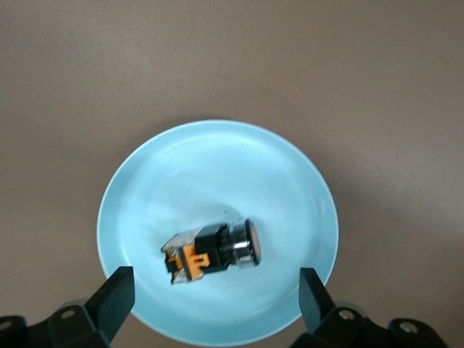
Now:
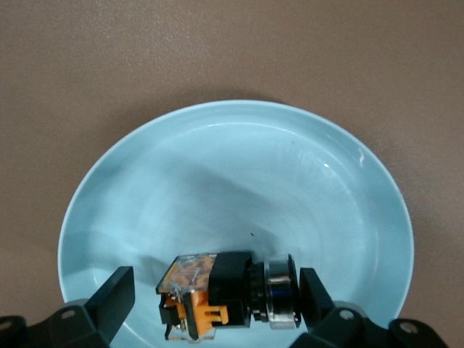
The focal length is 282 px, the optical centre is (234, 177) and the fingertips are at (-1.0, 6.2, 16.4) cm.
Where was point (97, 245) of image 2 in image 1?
[122, 229]
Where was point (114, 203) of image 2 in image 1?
[130, 199]
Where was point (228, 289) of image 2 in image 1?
[207, 243]
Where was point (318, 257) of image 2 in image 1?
[276, 223]
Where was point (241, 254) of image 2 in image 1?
[218, 225]
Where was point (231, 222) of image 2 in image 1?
[210, 203]
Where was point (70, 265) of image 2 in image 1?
[105, 243]
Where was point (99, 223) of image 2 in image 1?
[122, 214]
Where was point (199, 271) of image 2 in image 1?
[189, 237]
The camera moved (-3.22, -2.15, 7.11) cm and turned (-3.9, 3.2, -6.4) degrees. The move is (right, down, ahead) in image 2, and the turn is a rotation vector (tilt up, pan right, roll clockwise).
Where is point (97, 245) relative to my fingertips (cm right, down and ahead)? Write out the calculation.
Same point in image 1: (122, 229)
Lens distortion: small
Without the rotation = (122, 229) rotated by (3.9, -3.2, 6.4) degrees = (100, 197)
Disparity in y = 197 − 245 = -48 px
Pixels from centre = 197 − 177 = 20 px
Depth = (focal length × move down − pixels from centre × move ahead) / disparity = (282 × (-2.15) − 20 × 7.11) / (-48) = (-606.3 − 142.2) / (-48) = -748.5 / (-48) = 15.6 cm
Right of the camera = (x − centre x) × depth / focal length = (97 − 234) × 15.6 / 282 = -7.6 cm
Down from the camera = (y − centre y) × depth / focal length = (245 − 177) × 15.6 / 282 = 3.8 cm
Offset = (right, down, depth) − fingertips = (-7.6, 3.8, 15.6) − (-1.0, 6.2, 16.4) = (-6.6, -2.4, -0.8) cm
Between the fingers? no
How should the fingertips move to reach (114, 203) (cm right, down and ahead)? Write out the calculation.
Same point in image 1: (130, 199)
Lens distortion: small
Without the rotation = (130, 199) rotated by (3.9, -3.2, 6.4) degrees = (111, 167)
Disparity in y = 167 − 203 = -36 px
Pixels from centre = 167 − 177 = -10 px
Depth = (focal length × move down − pixels from centre × move ahead) / disparity = (282 × (-2.15) − (-10) × 7.11) / (-36) = (-606.3 − (-71.1)) / (-36) = -535.2 / (-36) = 14.9 cm
Right of the camera = (x − centre x) × depth / focal length = (114 − 234) × 14.9 / 282 = -6.3 cm
Down from the camera = (y − centre y) × depth / focal length = (203 − 177) × 14.9 / 282 = 1.4 cm
Offset = (right, down, depth) − fingertips = (-6.3, 1.4, 14.9) − (-1.0, 6.2, 16.4) = (-5.3, -4.8, -1.5) cm
Between the fingers? no
